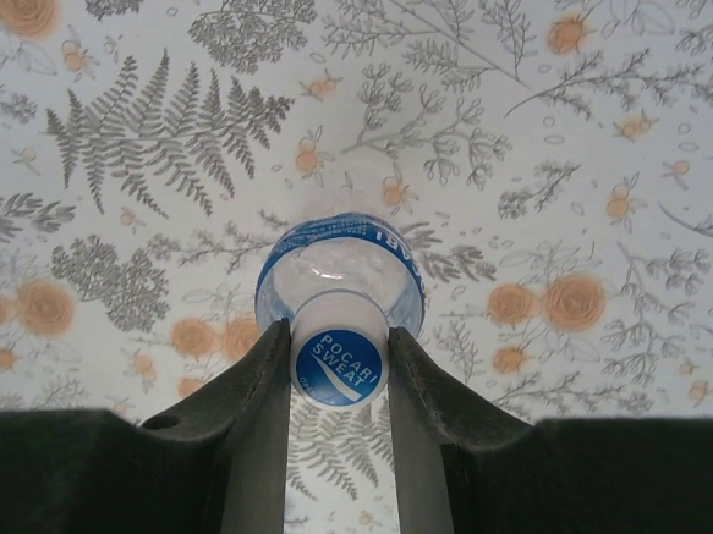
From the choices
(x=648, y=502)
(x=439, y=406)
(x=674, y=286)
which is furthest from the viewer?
(x=674, y=286)

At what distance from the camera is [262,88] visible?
0.293m

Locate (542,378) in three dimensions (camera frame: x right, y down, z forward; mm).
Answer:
(126, 76, 327)

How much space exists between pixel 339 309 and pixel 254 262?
0.182 metres

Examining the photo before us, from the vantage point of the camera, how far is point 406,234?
30.9 centimetres

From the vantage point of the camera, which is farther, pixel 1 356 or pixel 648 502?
pixel 1 356

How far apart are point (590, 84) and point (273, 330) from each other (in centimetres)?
25.2

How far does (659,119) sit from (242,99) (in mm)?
251

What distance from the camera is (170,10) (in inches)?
11.20

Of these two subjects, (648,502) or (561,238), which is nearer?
(648,502)

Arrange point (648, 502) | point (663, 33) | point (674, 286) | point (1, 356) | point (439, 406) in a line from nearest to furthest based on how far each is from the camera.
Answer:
point (648, 502) < point (439, 406) < point (663, 33) < point (674, 286) < point (1, 356)

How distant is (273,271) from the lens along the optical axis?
0.180 m

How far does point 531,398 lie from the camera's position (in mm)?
331

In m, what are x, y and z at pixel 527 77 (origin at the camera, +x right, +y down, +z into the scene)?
(0.101, -0.112, 0.286)

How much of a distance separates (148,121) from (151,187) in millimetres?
41

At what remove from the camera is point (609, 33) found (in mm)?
279

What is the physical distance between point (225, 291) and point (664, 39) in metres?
0.307

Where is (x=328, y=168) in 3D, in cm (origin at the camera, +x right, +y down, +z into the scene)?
(-1.8, -6.2, 30.2)

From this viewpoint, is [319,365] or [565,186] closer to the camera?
[319,365]

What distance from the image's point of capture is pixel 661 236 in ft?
0.994

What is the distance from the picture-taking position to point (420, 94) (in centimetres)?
29.0

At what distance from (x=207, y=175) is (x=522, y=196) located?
19.9 cm

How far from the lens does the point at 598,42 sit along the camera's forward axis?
0.280 metres
